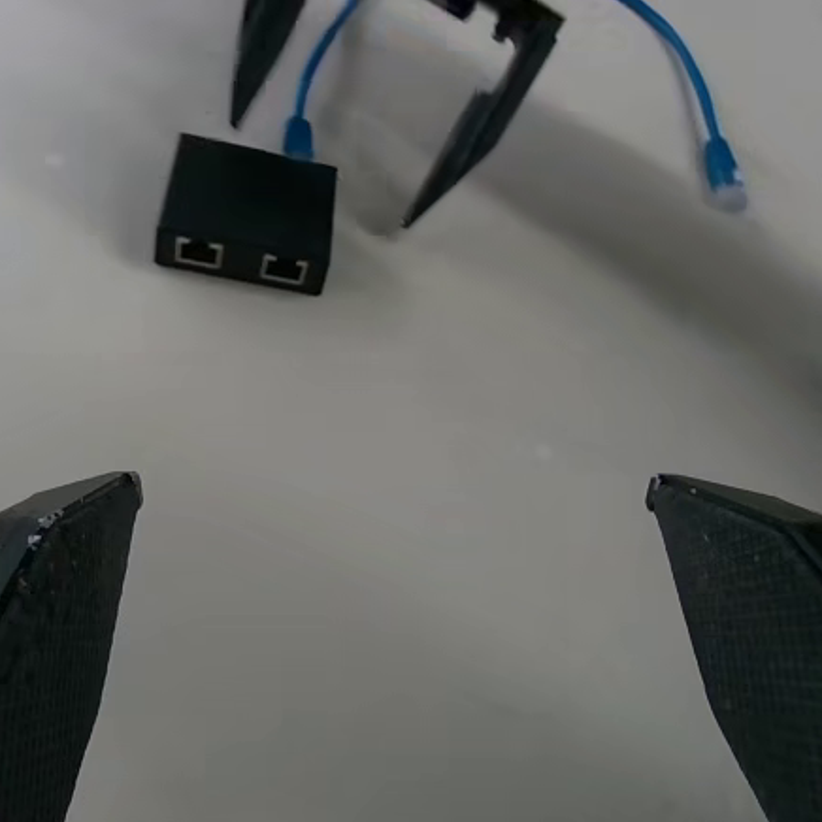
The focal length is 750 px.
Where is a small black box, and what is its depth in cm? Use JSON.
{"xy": [247, 215], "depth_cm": 23.3}
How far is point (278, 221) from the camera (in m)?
0.236
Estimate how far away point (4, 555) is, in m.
0.069
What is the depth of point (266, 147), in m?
0.265
